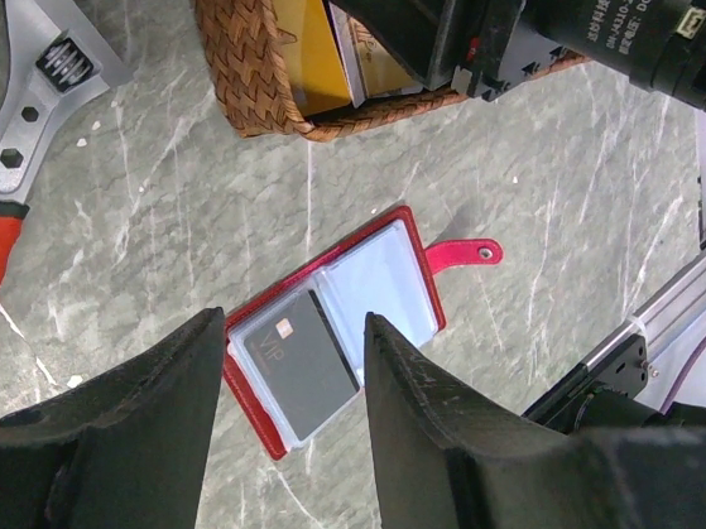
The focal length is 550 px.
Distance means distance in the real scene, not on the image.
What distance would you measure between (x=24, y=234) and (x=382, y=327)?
0.657 feet

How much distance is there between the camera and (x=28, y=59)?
8.69 inches

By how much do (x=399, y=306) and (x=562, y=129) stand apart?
0.205 metres

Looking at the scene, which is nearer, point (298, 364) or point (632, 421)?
point (298, 364)

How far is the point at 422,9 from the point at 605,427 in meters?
0.447

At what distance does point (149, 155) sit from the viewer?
26.9cm

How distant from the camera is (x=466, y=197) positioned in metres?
0.403

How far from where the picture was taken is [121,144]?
26.0 cm

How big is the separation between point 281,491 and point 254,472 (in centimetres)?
2.9

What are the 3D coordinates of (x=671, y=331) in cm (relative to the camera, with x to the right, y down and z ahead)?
(35.2, 7.4, 62.7)

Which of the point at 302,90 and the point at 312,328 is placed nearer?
the point at 302,90

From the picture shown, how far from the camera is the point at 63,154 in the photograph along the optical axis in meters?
0.247

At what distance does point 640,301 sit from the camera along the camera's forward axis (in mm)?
580

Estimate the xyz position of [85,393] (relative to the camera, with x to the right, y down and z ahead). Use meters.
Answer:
(-0.044, 0.021, 0.086)

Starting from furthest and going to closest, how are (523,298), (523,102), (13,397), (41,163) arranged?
1. (523,298)
2. (523,102)
3. (13,397)
4. (41,163)

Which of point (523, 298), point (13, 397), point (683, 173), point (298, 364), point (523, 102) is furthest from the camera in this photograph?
point (683, 173)

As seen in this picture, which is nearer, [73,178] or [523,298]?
[73,178]

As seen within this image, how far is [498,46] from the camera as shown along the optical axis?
171 millimetres

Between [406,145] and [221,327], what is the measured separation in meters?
0.245

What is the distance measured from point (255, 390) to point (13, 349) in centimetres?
13.2

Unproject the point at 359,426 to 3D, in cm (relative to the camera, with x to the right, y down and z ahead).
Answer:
(0.4, 11.6, 39.5)

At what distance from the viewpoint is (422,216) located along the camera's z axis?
0.383 meters

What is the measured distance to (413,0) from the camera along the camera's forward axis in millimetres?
200
